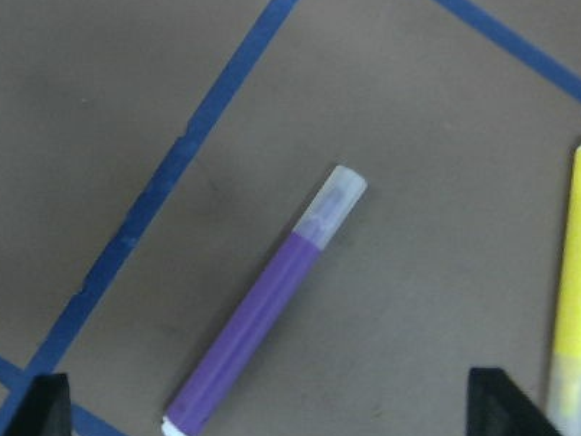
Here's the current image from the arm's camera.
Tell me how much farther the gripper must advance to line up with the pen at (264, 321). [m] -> 0.096
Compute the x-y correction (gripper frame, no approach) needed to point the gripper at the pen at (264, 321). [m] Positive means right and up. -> (0.007, -0.021)
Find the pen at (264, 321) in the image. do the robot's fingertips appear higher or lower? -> lower
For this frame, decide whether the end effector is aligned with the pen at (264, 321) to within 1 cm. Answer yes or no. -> no
